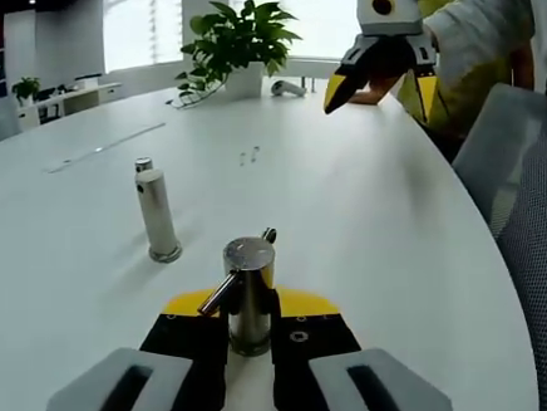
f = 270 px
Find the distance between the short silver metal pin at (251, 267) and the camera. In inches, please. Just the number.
3.9
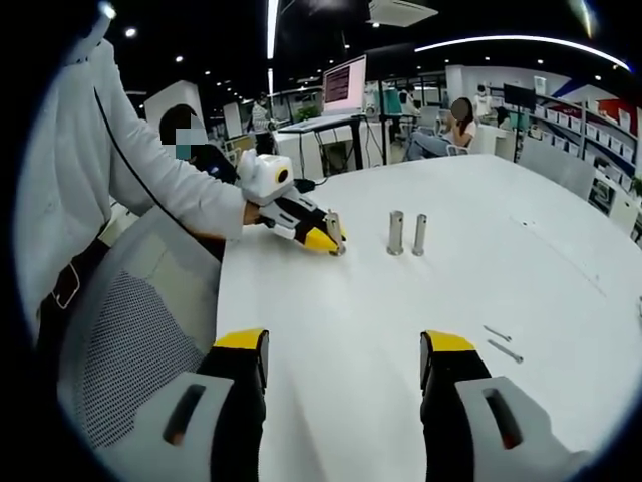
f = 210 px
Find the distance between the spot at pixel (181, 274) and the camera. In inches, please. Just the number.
10.2
